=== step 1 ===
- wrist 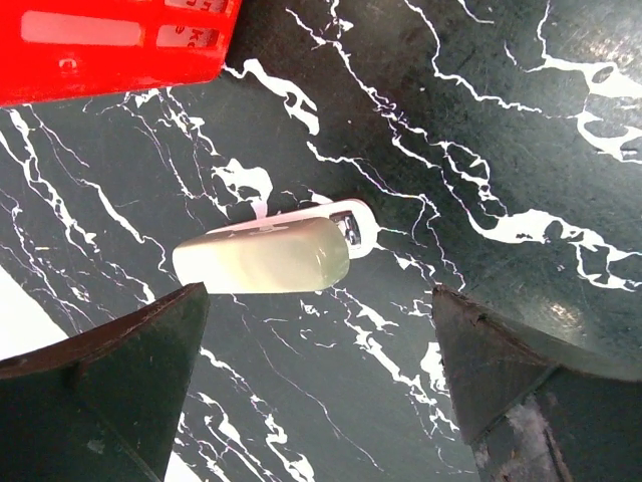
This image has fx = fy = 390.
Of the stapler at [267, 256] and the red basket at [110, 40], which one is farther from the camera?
The stapler.
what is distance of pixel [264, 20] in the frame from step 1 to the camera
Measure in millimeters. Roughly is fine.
Approx. 188 millimeters.
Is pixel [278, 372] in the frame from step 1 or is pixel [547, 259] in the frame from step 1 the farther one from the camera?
Pixel [278, 372] in the frame from step 1.
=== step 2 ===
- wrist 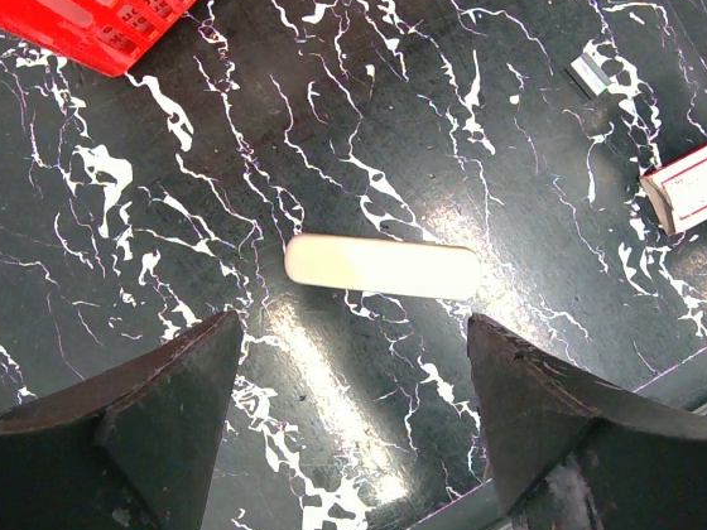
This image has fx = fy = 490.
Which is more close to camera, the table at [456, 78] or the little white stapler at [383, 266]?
The little white stapler.
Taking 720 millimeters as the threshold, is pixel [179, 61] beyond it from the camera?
No.
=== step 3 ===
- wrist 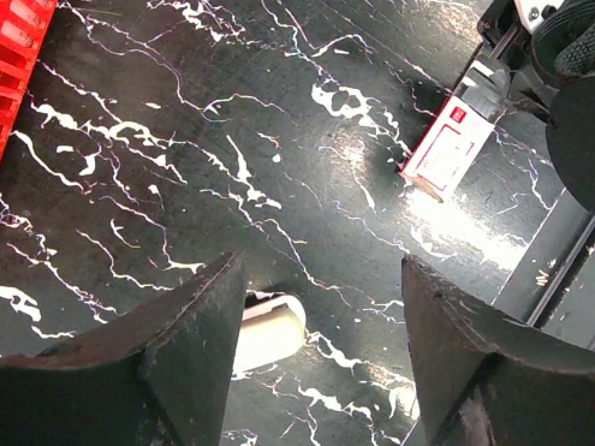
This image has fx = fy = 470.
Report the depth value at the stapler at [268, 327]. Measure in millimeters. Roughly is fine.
Approx. 294 millimeters.
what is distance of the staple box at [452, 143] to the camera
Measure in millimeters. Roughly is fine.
Approx. 331 millimeters.
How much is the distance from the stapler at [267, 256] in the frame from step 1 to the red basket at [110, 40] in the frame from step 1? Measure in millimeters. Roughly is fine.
Approx. 94 millimeters.
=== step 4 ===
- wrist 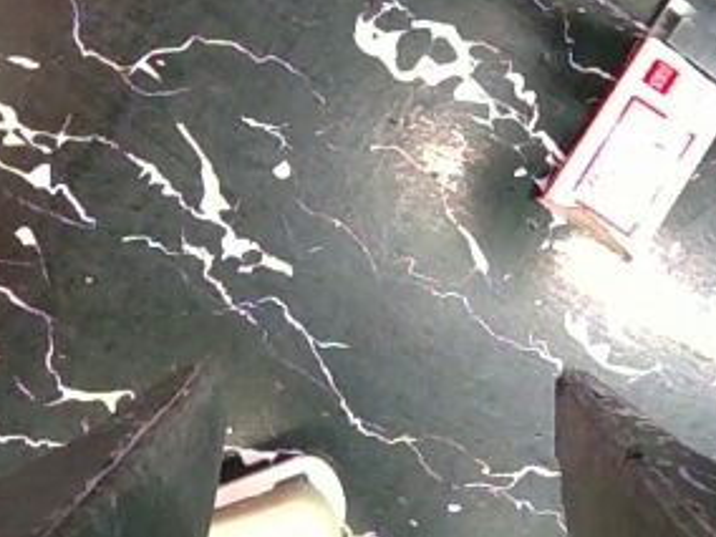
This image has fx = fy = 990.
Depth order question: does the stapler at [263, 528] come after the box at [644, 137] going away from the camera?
No.
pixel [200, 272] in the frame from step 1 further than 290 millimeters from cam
No.
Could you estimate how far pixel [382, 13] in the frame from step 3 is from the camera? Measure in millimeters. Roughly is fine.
Approx. 335 millimeters.
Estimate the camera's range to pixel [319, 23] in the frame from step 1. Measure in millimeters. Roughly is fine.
Approx. 178 millimeters.
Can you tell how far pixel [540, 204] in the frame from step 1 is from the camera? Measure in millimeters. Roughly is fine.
Approx. 165 millimeters.
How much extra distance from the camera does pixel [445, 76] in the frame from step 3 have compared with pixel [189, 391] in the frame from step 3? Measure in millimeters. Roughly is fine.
Approx. 243 millimeters.
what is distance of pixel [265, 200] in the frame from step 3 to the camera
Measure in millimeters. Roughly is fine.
Approx. 343 millimeters.
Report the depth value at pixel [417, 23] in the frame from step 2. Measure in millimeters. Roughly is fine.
Approx. 300 millimeters.
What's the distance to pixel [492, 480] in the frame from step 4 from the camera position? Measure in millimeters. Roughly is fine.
Approx. 349 millimeters.
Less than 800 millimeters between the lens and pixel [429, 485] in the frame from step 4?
Yes.
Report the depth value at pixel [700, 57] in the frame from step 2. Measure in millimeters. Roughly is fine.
Approx. 300 millimeters.
